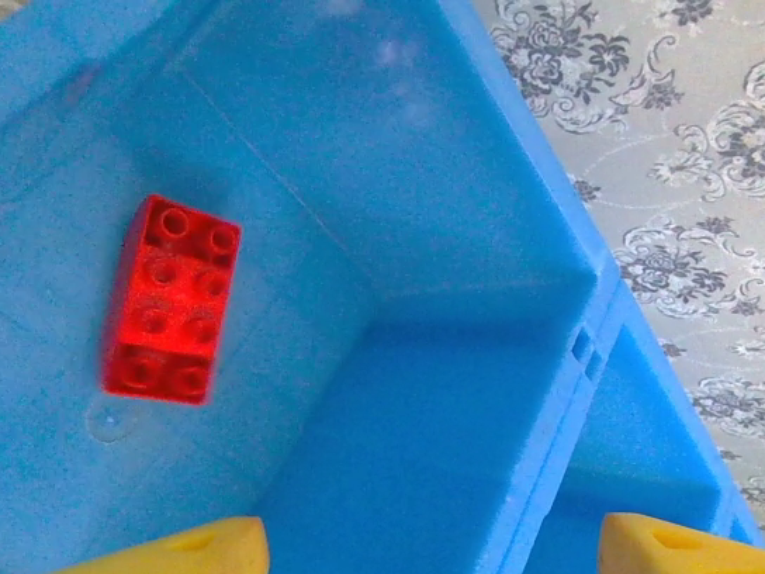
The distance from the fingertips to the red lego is 12.5 centimetres.
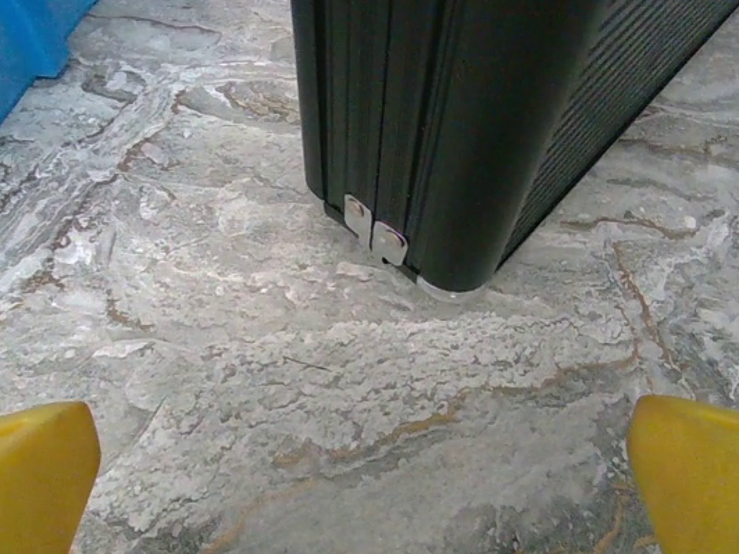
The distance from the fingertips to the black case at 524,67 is 6.6 centimetres.
